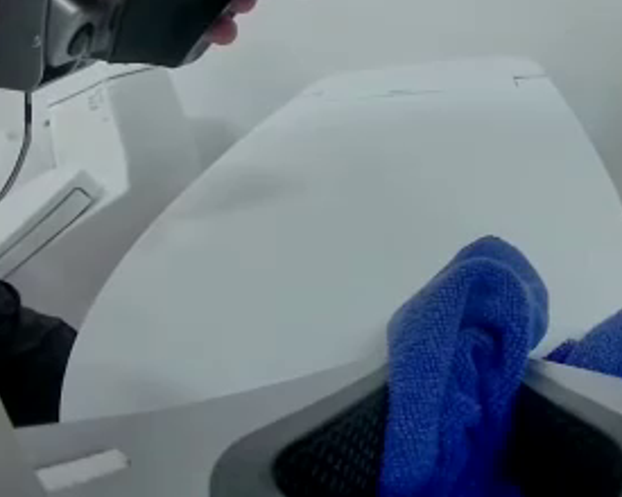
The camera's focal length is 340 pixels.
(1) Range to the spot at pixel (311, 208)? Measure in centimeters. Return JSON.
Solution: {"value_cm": 24.7}
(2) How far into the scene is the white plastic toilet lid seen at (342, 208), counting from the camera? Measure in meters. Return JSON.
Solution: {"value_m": 0.224}
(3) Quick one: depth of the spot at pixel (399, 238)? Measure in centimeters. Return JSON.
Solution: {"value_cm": 18.6}
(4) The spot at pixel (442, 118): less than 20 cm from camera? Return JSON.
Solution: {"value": false}
